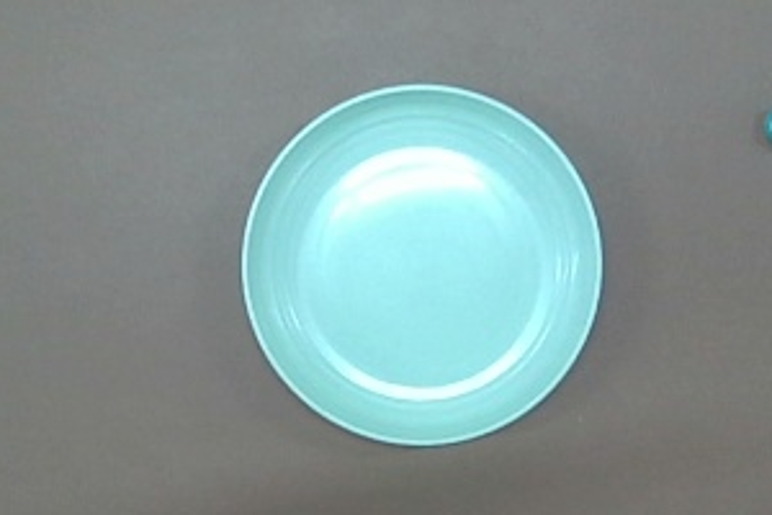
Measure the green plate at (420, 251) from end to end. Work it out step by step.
Actual size ≈ 19.7 cm
Edges: (422, 86), (422, 444)
Apparent size = 444 − 86 = 358 px
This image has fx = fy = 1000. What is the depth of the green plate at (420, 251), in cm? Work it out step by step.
Distance from the camera = focal length × actual size ÷ apparent size = 1000 × 19.7 ÷ 358 = 55.0 cm
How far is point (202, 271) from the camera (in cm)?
57.1
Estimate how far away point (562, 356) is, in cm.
55.9
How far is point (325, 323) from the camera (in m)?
0.567
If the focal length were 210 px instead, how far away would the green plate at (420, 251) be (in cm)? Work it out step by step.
Distance from the camera = focal length × actual size ÷ apparent size = 210 × 19.7 ÷ 358 = 11.6 cm
